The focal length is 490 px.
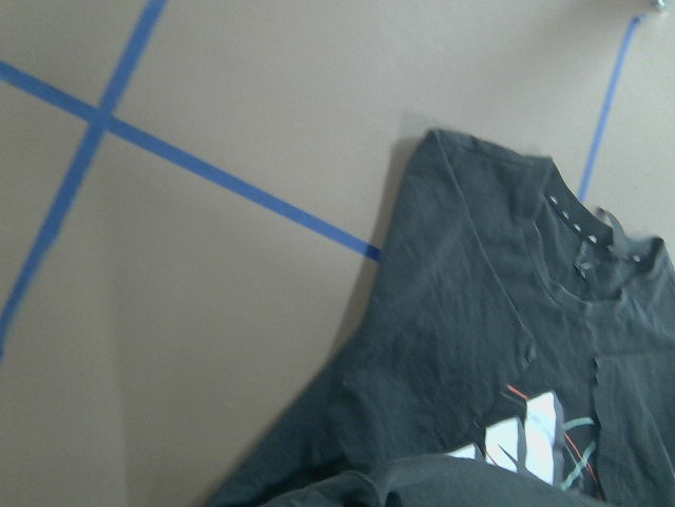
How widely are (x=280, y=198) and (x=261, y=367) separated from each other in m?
0.12

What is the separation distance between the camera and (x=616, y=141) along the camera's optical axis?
49.6cm

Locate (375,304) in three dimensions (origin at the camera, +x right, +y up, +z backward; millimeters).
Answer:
(29, -37, -376)

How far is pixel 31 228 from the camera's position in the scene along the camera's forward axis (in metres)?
0.28

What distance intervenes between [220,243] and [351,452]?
184 mm

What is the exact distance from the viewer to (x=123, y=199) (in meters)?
0.30

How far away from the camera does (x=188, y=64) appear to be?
31.7 cm

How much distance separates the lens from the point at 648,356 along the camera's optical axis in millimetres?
512

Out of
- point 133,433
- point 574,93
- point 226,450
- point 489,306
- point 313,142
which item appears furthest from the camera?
point 574,93

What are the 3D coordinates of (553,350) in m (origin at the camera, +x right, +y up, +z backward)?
(0.201, -0.087, -0.458)

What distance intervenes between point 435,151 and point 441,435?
0.756 feet

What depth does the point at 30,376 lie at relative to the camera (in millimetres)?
283

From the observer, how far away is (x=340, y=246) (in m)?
0.37

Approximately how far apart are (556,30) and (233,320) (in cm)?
39.4

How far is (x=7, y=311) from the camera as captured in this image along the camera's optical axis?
27.8cm

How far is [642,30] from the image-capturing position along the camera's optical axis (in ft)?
1.68

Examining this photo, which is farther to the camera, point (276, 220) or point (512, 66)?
point (512, 66)

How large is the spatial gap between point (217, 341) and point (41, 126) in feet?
0.55

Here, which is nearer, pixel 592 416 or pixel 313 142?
pixel 313 142

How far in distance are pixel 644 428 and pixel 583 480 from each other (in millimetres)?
102

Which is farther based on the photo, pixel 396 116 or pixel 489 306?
pixel 489 306

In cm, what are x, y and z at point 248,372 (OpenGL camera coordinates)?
(-6.2, -8.0, -33.7)

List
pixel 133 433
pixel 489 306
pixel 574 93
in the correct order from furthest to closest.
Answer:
pixel 574 93
pixel 489 306
pixel 133 433
